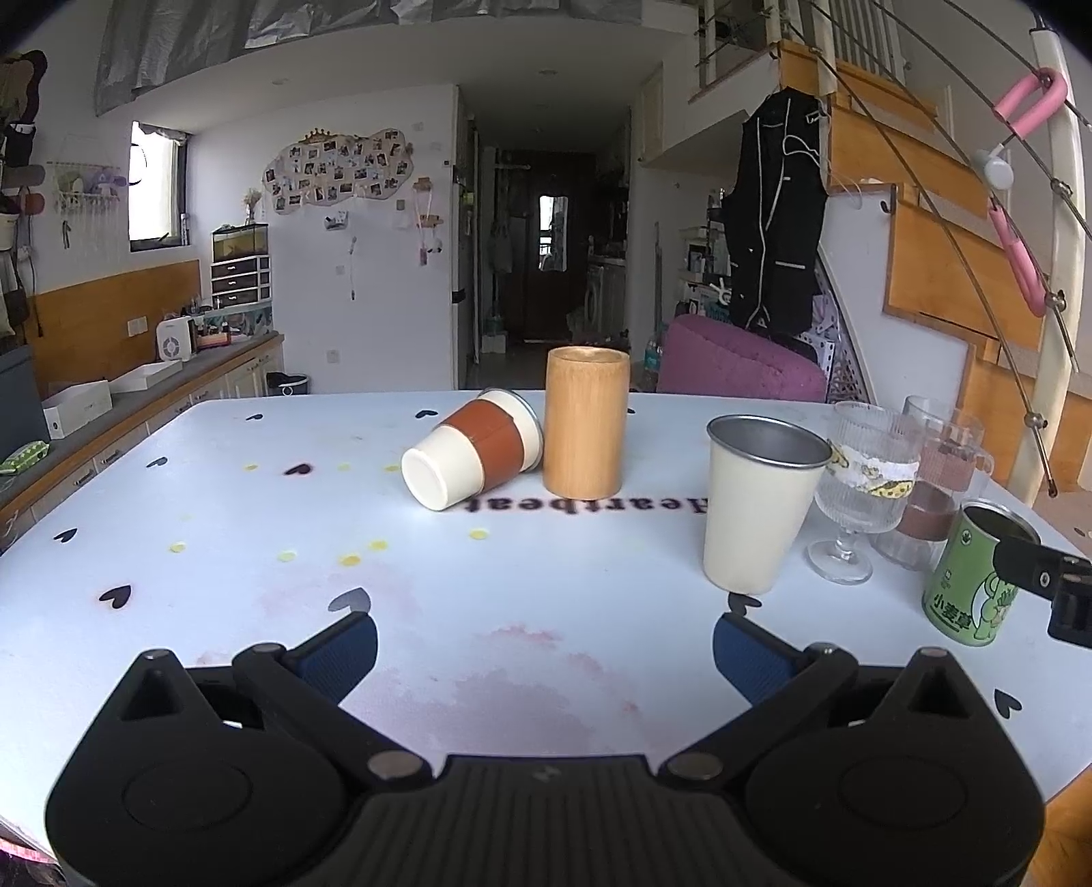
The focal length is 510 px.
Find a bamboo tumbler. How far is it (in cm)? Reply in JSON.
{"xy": [585, 422], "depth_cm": 39.7}
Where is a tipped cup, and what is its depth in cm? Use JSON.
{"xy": [471, 454], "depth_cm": 39.0}
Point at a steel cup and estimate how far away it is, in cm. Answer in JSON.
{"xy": [756, 503], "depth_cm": 28.0}
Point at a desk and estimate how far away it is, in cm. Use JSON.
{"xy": [478, 601], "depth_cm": 30.9}
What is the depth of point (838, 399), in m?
0.95
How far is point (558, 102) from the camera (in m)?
2.50
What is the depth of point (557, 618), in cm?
29.8
